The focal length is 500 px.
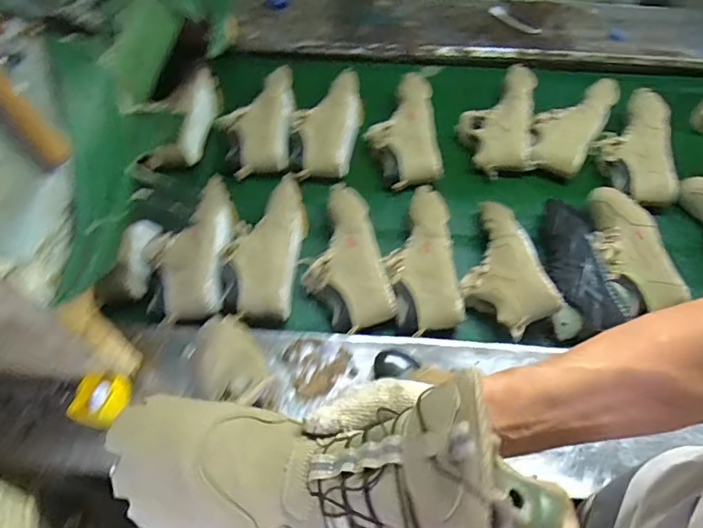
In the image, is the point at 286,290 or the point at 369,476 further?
the point at 286,290

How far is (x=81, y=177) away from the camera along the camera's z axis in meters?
0.594

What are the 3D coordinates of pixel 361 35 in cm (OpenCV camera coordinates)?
(2.7, -60.2, 132.3)

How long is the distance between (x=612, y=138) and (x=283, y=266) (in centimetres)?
72.6

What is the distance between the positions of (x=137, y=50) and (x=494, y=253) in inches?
25.99

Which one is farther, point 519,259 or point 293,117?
point 293,117

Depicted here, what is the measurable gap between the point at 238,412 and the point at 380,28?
3.881ft

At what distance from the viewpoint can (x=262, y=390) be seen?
2.106 ft

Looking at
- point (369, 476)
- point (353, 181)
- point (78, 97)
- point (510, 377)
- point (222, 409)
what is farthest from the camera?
point (353, 181)

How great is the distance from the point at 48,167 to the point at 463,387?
52.5cm

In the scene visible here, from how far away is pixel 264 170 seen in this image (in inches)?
41.39

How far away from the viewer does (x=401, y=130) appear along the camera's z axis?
40.85 inches

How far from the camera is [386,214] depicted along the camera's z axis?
1043 mm

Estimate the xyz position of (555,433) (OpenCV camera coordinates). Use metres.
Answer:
(0.158, 0.131, 0.389)

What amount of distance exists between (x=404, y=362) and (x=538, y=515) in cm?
48.8

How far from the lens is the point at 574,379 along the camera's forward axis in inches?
15.22

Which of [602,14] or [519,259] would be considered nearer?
[519,259]

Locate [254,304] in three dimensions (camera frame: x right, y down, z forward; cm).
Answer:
(-16.6, 7.0, 85.9)

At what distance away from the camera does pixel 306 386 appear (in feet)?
2.590

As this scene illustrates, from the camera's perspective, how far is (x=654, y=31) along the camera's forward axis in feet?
4.031

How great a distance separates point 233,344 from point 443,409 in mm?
552

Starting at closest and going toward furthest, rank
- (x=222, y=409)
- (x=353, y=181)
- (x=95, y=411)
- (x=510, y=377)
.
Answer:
(x=222, y=409)
(x=510, y=377)
(x=95, y=411)
(x=353, y=181)

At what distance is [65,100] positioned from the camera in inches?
24.06
